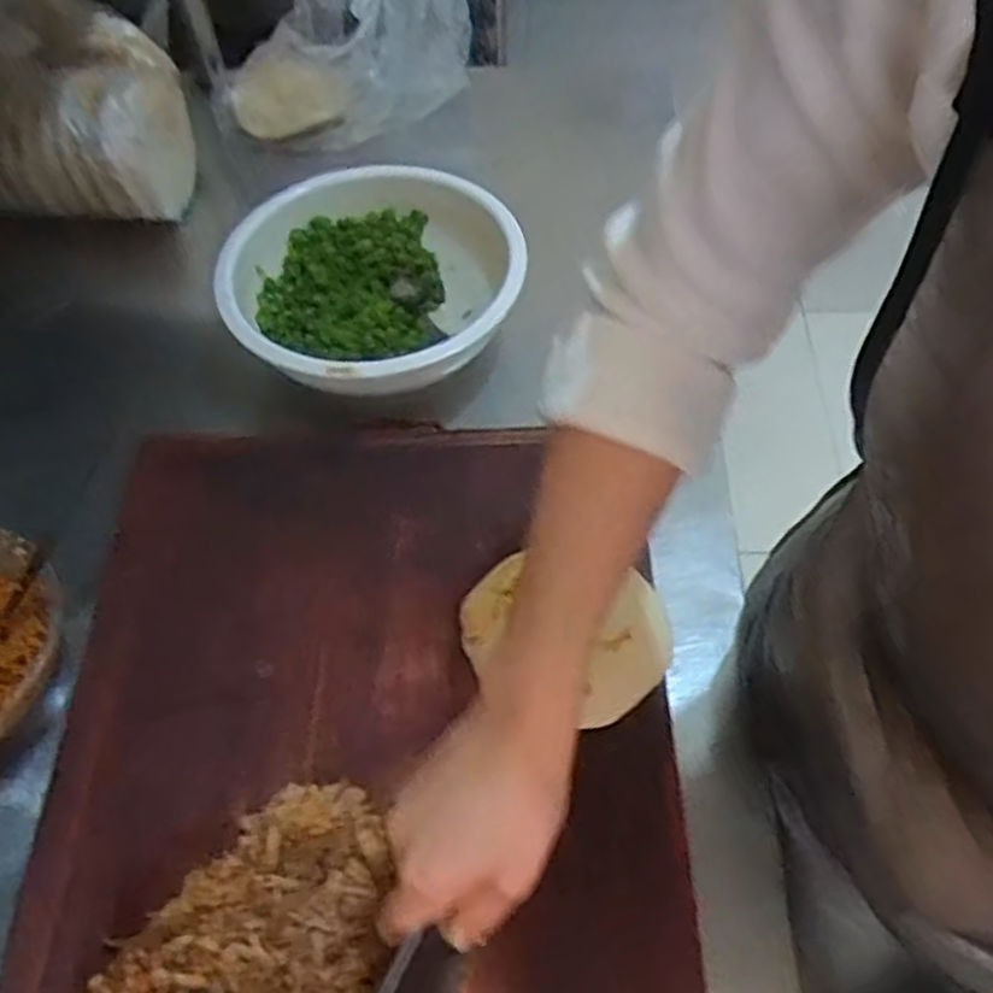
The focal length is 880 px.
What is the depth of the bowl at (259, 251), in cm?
71.4
